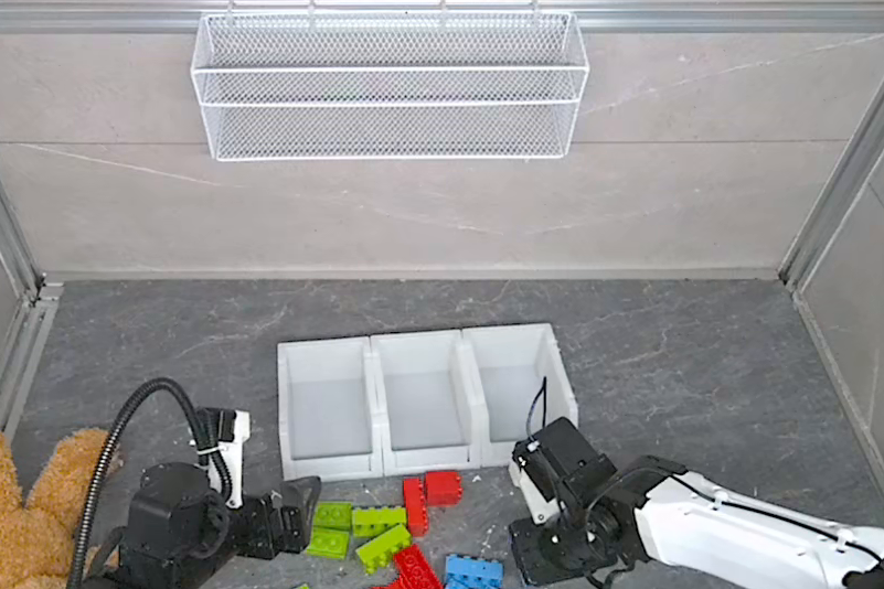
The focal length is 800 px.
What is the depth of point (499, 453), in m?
0.99
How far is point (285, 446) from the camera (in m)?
0.97
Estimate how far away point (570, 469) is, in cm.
72.3
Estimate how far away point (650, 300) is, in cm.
120.8
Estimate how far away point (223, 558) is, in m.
0.72
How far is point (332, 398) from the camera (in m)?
1.10
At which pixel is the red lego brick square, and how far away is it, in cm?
(443, 489), 98.1 cm
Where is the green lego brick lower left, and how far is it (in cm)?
(330, 544), 94.5 cm
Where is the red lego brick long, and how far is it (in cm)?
(415, 501), 96.5 cm
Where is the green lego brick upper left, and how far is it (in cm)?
(339, 514), 97.5 cm
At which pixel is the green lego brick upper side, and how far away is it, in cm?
(362, 522), 94.4 cm
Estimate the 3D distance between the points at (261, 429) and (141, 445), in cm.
15.5
